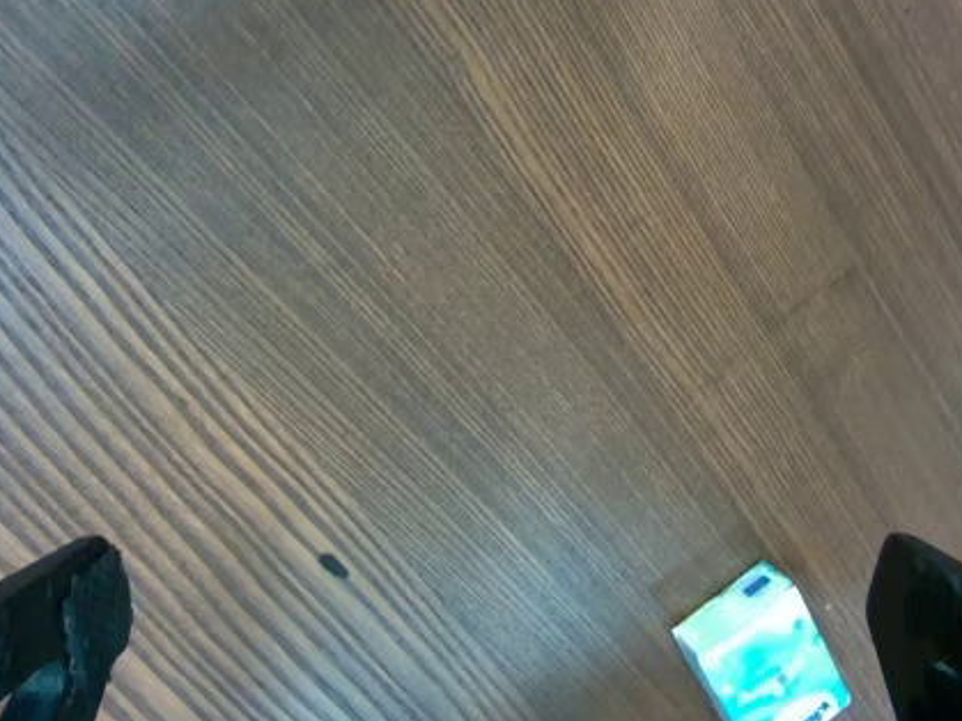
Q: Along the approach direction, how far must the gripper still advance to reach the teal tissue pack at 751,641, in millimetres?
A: 142 mm
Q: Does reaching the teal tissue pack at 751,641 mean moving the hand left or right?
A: right
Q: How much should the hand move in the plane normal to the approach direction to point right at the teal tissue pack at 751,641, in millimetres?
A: 103 mm right and 180 mm down
